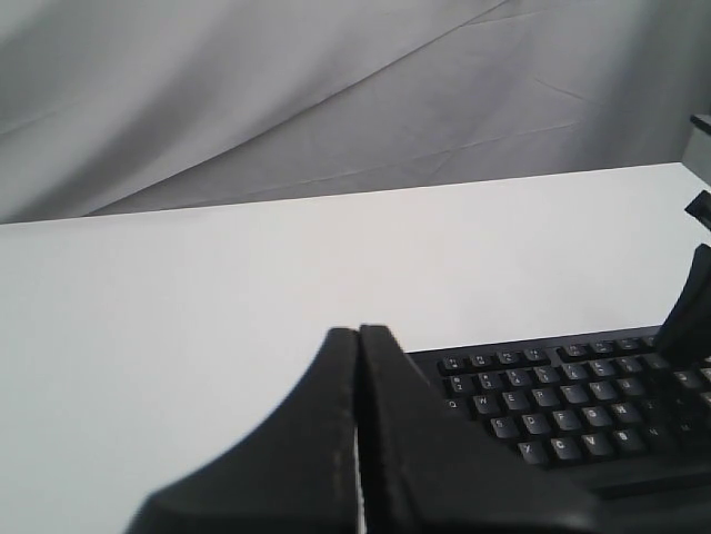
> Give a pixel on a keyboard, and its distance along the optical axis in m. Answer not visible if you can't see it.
[556, 413], 0.332 m
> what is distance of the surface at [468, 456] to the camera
0.068 m
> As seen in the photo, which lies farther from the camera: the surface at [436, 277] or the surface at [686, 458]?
The surface at [436, 277]
